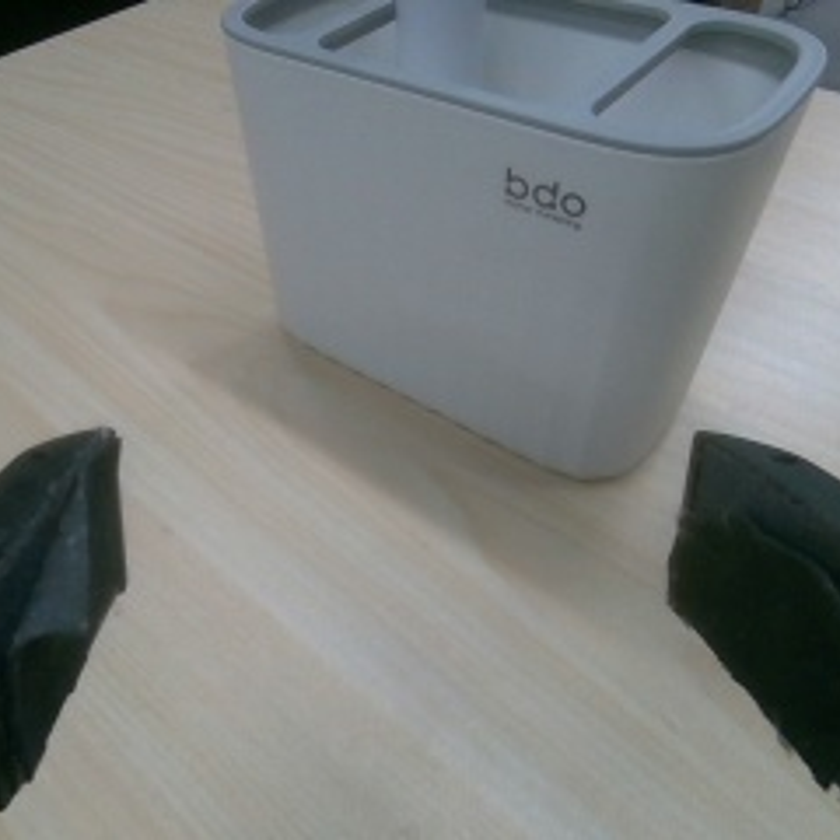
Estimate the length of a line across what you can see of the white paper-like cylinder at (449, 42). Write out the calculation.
True size ≈ 2.2 cm
Endpoints: (400, 42), (481, 42)
Apparent size = 481 − 400 = 81 px
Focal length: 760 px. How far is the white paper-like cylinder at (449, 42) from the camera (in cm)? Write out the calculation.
Depth = focal length × true size ÷ apparent size = 760 × 2.2 ÷ 81 = 20.6 cm
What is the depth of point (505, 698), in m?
0.194
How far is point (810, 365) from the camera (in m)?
0.266
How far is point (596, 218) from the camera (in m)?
0.169
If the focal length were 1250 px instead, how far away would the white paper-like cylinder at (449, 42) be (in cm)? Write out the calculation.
Depth = focal length × true size ÷ apparent size = 1250 × 2.2 ÷ 81 = 34.0 cm
